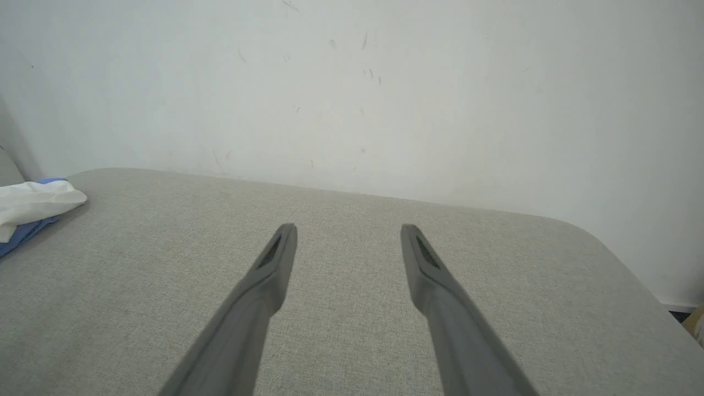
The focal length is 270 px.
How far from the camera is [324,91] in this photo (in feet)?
1.889

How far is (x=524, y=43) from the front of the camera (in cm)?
46.4

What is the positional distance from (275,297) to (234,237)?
308mm

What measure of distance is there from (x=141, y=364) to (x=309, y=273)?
0.556 feet

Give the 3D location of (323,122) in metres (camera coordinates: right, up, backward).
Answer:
(-0.056, 0.168, -0.611)

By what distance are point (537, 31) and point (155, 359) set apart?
27.30 inches

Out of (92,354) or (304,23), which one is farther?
(304,23)

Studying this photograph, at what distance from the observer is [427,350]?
24.5cm

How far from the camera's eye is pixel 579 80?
0.474 m

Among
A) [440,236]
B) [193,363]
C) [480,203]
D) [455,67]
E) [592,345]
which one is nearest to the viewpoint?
[193,363]

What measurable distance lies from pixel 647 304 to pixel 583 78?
38.8 centimetres

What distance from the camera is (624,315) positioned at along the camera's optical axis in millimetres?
297

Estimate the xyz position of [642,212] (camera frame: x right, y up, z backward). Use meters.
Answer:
(0.658, -0.032, -0.571)

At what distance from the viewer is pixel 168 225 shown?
1.258ft

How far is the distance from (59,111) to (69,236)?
0.660 meters

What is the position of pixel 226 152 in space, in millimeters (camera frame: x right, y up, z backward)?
(-314, 117, -700)

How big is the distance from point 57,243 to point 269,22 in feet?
1.652

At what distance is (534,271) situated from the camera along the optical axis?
345 mm

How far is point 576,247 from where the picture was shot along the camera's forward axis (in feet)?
1.361

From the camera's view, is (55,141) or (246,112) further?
(55,141)

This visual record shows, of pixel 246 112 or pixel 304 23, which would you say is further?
pixel 246 112

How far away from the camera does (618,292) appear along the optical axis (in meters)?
0.332

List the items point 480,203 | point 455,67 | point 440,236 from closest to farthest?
point 440,236 < point 455,67 < point 480,203
